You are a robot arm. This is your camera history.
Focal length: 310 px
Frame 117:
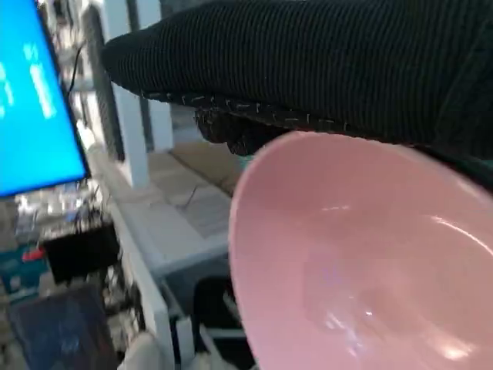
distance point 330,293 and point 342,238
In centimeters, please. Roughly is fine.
3

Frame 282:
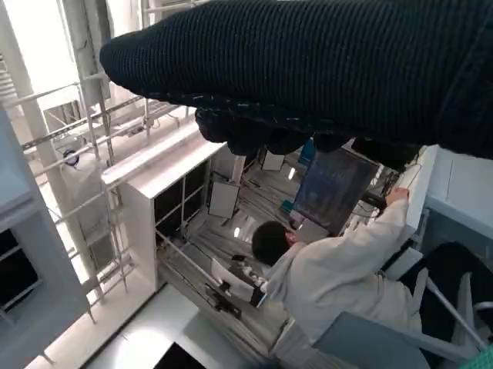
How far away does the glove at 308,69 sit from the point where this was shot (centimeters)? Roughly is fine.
6

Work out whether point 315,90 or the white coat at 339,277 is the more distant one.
white coat at 339,277

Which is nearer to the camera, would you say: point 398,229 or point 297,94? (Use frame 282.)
point 297,94

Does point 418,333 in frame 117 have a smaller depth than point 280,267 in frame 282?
Yes

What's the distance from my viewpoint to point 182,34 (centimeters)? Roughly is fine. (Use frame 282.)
7

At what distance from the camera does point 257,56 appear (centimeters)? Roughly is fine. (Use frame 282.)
6

